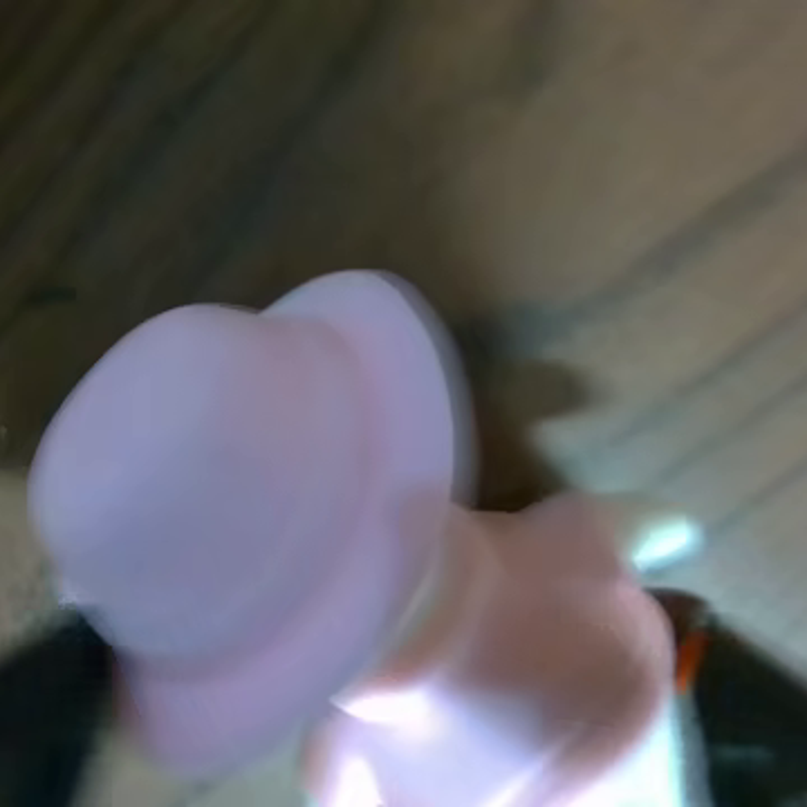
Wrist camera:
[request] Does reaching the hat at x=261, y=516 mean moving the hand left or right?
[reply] Left, judging by the image.
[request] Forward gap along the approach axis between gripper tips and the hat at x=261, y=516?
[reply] The hat at x=261, y=516 is 0.9 cm ahead.
